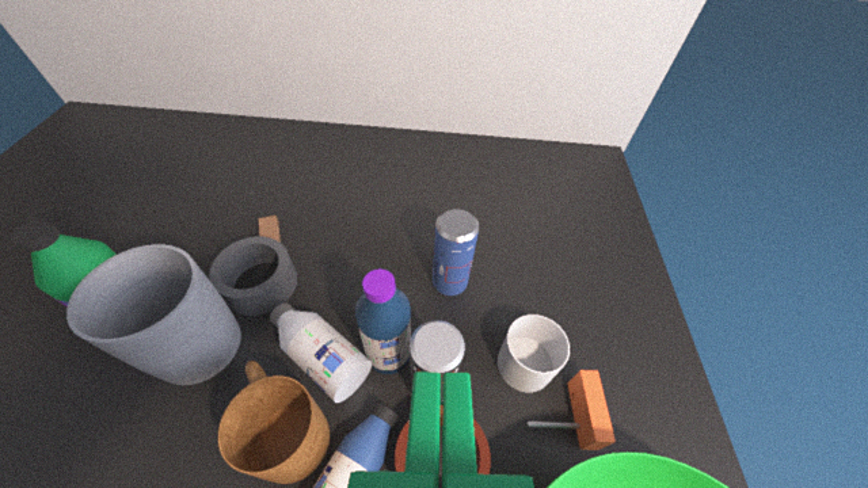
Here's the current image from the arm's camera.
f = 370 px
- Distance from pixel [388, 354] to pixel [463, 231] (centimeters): 17
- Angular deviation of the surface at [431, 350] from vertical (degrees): 90
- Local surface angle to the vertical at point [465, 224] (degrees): 89
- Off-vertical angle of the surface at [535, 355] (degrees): 90
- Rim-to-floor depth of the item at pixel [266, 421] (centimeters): 9
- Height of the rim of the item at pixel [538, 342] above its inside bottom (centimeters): 6
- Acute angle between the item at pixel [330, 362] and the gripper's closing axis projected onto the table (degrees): 38
